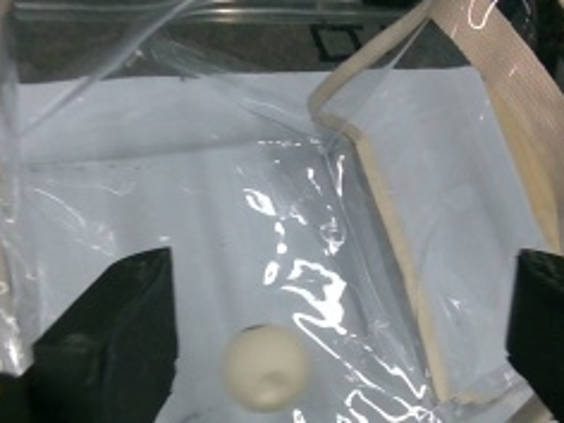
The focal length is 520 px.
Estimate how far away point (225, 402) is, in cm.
29.5
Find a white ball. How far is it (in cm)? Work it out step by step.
Position in the image: (266, 369)
Edges: (266, 323), (266, 412)
Size in pixels = 412 - 323 = 89 px
Real size ~ 5.1 cm
Distance = focal length * real size / size in pixels = 520 * 5.1 / 89 = 29.8 cm
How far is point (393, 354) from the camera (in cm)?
33.0
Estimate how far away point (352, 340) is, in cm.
32.7
